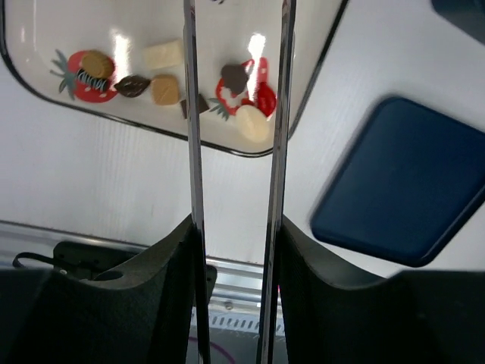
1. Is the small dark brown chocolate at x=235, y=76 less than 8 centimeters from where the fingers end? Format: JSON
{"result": false}
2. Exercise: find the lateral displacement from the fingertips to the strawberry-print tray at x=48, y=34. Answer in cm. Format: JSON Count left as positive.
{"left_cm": 16.2}
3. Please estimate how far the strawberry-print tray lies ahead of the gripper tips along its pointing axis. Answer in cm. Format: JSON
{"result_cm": 17.9}
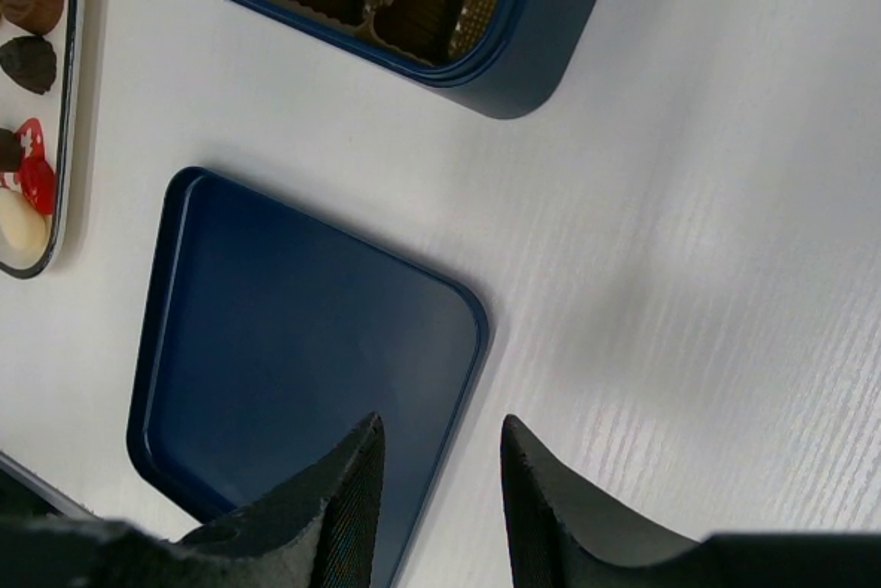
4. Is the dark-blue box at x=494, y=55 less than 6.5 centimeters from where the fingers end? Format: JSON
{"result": false}
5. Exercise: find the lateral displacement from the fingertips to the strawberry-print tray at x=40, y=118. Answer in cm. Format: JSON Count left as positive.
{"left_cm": 23.8}
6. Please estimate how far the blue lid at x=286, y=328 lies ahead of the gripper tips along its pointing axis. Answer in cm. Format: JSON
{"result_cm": 11.1}
